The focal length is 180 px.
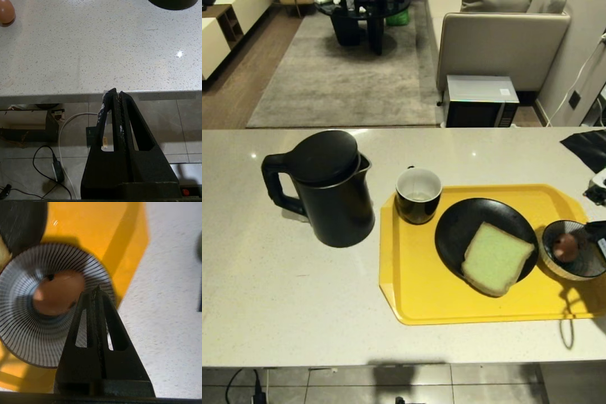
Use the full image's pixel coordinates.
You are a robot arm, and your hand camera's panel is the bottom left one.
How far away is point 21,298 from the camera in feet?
0.522

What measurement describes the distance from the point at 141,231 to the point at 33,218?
0.437 ft

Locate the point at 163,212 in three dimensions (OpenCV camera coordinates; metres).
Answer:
(0.085, -0.126, 0.266)

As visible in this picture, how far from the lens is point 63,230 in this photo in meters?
0.204

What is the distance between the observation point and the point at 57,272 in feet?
0.554

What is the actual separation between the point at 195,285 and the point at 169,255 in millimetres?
73

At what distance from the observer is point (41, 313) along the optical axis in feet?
0.582

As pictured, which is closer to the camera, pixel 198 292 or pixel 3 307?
pixel 3 307

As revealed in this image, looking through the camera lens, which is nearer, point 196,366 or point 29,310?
point 29,310

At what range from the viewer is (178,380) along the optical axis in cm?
31.5

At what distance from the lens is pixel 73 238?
210mm

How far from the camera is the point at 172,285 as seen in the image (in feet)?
0.948

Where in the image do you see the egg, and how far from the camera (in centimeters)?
(58, 291), 17.1 centimeters

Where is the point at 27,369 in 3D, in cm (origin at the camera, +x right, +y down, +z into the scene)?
(-8.5, 7.7, 20.1)

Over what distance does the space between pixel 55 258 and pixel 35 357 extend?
9.0cm

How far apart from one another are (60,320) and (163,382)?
209 millimetres

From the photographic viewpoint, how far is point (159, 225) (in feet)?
0.875

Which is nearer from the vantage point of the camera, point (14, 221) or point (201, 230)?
point (14, 221)
